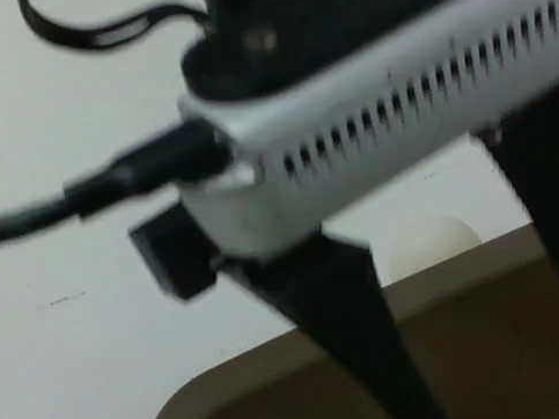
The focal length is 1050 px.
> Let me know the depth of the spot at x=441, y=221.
43.0 cm
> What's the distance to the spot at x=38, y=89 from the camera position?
54.6 cm
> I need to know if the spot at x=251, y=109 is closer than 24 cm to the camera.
Yes
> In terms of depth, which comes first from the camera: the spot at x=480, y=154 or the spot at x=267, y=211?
The spot at x=267, y=211
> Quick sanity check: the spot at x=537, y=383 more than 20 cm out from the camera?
Yes
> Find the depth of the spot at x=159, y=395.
43.2 cm
